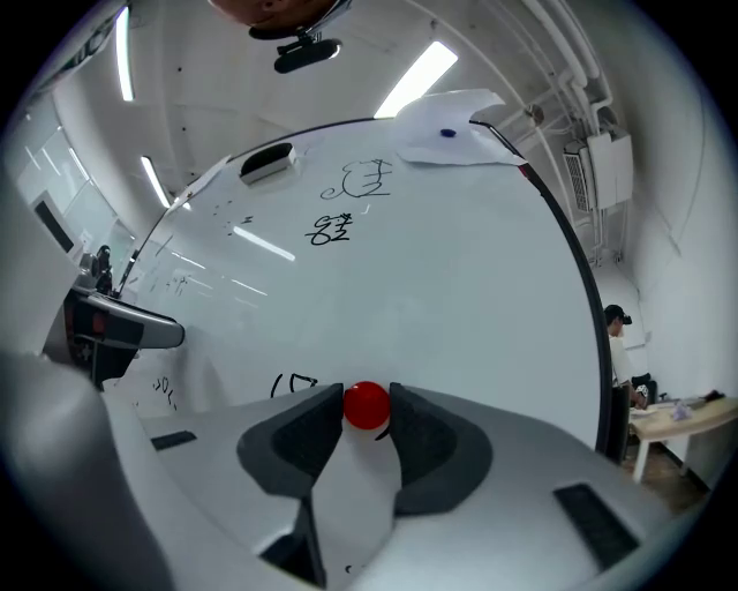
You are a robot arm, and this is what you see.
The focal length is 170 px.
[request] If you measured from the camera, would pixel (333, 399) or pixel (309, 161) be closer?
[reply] Pixel (333, 399).
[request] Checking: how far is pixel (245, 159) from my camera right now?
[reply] 14.8in.
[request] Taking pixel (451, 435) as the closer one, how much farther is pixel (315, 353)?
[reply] 2.8in.
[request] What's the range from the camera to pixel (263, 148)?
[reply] 15.2in.
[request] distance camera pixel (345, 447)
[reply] 3.6in.
